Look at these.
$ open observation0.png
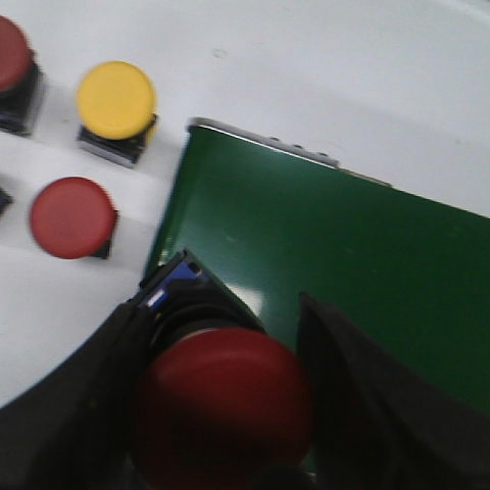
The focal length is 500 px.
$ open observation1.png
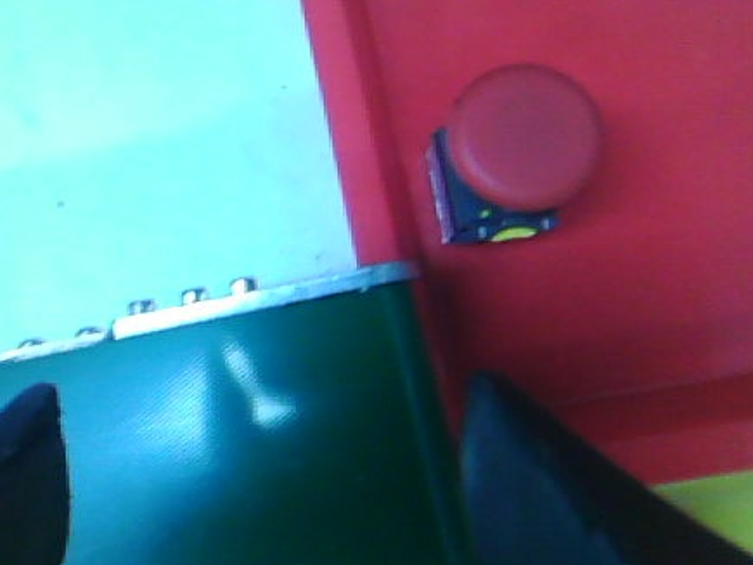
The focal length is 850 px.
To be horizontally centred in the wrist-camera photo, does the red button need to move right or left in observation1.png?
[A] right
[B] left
B
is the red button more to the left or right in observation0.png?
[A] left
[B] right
A
